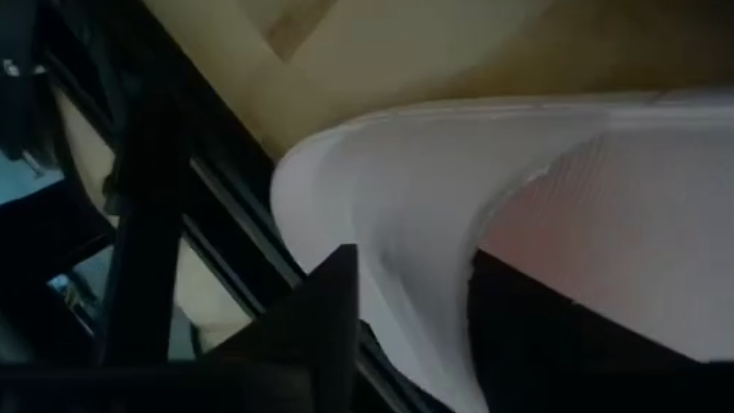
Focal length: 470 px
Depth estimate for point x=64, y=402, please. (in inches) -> 1.4 in
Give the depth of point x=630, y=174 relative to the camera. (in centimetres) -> 12.7 cm
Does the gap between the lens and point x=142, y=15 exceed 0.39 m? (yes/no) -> no
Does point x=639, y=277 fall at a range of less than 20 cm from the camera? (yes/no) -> yes
